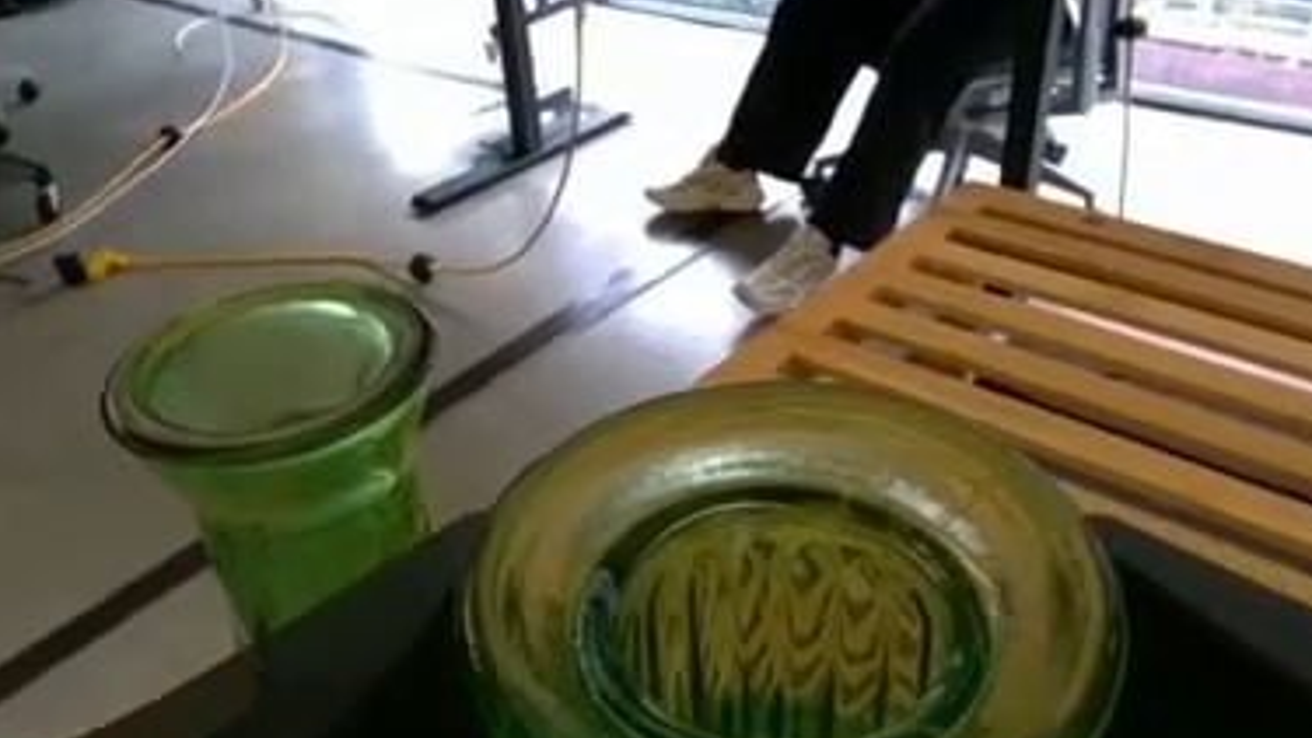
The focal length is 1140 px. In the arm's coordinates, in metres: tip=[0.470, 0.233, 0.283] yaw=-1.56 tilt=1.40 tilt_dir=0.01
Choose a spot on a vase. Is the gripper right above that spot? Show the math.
Vase: pixel (792, 613)
Spot straight below the gripper: (779, 559)
Gap right in the picture ≈ 0.000 m
Gap up in the picture ≈ -0.018 m
Picture right, in the arm's axes = (cos(yaw), sin(yaw)) = (cos(-1.56), sin(-1.56)) = (0.011, -1.000)
Picture up, in the arm's axes = (-sin(yaw), cos(yaw)) = (1.000, 0.011)
Move = gap right × picture right + gap up × picture up = 0.000 × (0.011, -1.000) + (-0.018) × (1.000, 0.011) = (-0.018, 0.000) m
Goal = tip + move = (0.470, 0.233) + (-0.018, 0.000) = (0.452, 0.233) m
Distance to move = √((-0.018)² + 0.000²) = 0.018 m
Lined up (within 0.02 m)? 0.018 < 0.02, so yes
